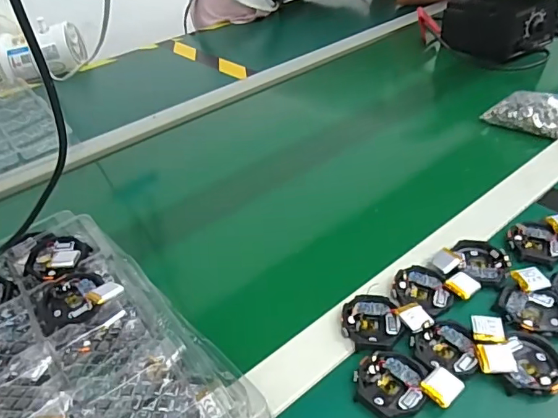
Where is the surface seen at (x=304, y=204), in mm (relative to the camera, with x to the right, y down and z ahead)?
(55, -9, 1039)

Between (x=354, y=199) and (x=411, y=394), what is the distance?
28.66 inches

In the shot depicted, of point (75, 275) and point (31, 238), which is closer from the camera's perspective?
point (75, 275)

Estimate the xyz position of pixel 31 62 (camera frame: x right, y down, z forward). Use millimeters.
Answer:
(-494, -292, 925)

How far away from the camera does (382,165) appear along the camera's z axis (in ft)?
3.454

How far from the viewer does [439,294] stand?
1.362ft

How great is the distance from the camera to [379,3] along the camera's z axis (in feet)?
4.473

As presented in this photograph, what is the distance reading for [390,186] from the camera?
1054mm

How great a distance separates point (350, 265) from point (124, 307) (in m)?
0.708

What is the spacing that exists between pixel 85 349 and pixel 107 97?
685 mm

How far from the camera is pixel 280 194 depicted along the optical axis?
1.029 m

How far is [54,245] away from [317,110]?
747mm

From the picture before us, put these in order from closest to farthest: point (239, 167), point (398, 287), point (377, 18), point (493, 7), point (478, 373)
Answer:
point (478, 373)
point (398, 287)
point (493, 7)
point (239, 167)
point (377, 18)

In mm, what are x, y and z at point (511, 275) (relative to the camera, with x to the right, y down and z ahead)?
(197, 57, 422)

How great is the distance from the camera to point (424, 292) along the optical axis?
0.418 m

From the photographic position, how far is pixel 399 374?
0.354 m

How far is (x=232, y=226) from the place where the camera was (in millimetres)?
973

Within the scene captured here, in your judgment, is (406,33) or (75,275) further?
(406,33)

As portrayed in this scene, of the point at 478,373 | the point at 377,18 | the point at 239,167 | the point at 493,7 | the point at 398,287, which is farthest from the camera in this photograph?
the point at 377,18

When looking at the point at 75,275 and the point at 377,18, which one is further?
the point at 377,18

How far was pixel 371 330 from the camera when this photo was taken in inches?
15.36

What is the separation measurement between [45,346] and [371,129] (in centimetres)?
85.7

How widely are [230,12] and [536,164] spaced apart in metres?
0.791
